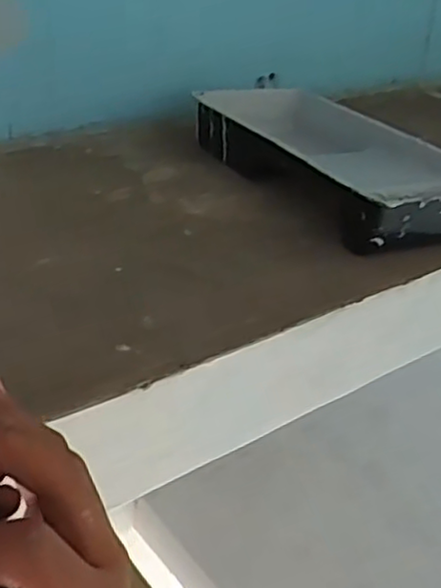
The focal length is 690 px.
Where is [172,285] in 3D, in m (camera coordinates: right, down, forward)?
(-0.035, -0.006, 0.497)

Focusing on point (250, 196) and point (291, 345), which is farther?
point (250, 196)

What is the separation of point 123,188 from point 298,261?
197 millimetres

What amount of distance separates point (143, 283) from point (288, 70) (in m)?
0.509

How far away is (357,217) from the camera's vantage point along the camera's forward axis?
0.549m

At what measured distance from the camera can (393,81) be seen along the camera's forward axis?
3.394ft

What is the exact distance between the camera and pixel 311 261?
54.5cm

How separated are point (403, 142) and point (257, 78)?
283 mm

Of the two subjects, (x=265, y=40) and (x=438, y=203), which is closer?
(x=438, y=203)

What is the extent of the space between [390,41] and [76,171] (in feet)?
1.833

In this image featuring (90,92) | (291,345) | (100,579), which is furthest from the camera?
(90,92)

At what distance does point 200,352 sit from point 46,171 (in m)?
0.322

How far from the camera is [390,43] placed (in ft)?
3.265

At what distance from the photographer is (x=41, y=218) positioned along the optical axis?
57.3 centimetres

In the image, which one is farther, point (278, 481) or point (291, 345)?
point (278, 481)

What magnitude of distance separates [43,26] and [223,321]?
416 mm

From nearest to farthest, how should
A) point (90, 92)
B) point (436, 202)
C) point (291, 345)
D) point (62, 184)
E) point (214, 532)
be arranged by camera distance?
point (291, 345) → point (436, 202) → point (62, 184) → point (90, 92) → point (214, 532)

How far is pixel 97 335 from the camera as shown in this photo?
16.86 inches

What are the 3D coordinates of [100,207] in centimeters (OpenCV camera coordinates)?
(-10.6, -7.7, 60.2)

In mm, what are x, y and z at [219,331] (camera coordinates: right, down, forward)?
(-1, 24, 449)

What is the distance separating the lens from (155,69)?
807 mm

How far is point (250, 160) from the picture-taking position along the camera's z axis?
674 mm

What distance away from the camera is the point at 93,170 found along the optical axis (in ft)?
2.207
